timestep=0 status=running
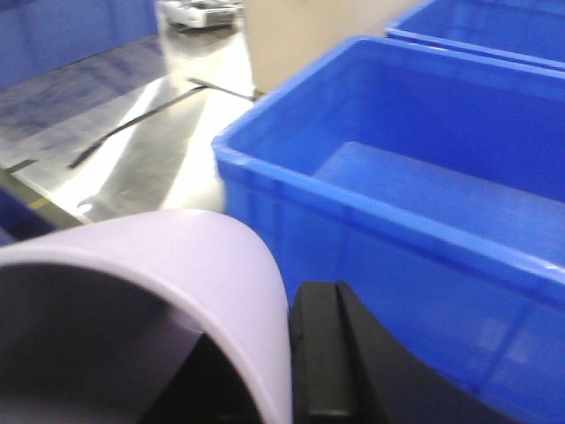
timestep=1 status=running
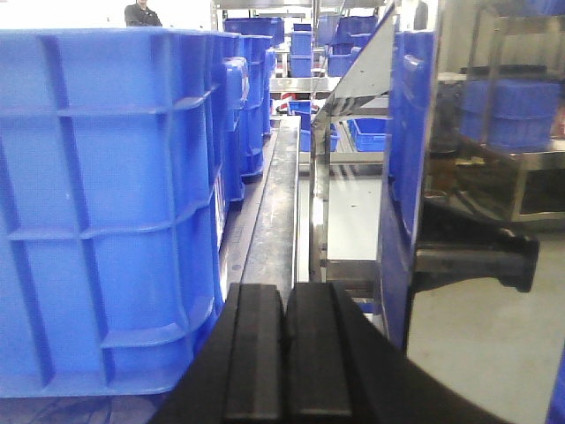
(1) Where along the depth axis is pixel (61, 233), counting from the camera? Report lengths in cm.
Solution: 18.7 centimetres
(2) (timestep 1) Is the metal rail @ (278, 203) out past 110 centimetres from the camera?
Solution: No
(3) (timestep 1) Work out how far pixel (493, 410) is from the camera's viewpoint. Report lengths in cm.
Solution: 18.6 centimetres
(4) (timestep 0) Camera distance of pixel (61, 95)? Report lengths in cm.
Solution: 83.1 centimetres
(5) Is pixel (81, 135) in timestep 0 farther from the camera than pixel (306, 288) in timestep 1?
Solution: Yes
